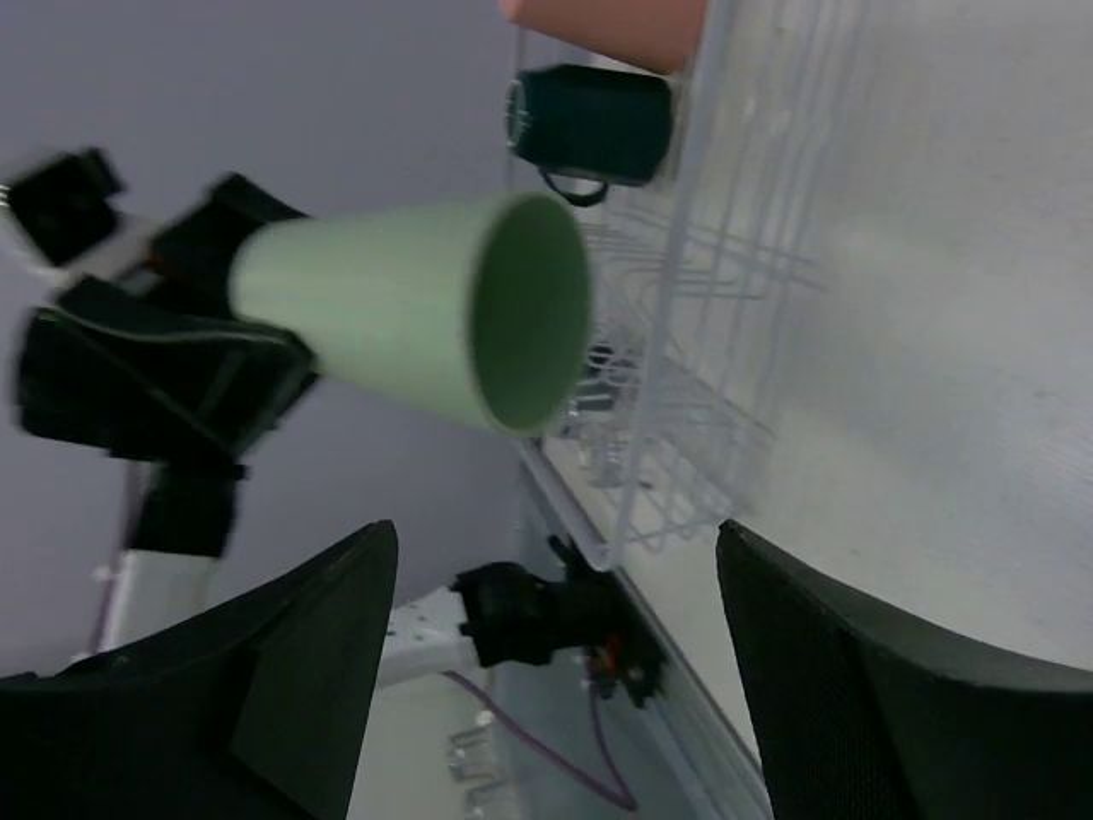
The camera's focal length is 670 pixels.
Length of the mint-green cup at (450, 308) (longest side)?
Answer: It's 0.11 m long.
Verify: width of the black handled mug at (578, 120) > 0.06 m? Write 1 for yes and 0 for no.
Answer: 1
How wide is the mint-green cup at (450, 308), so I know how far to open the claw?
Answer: 0.07 m wide.
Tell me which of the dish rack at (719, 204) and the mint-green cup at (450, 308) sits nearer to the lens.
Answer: That's the mint-green cup.
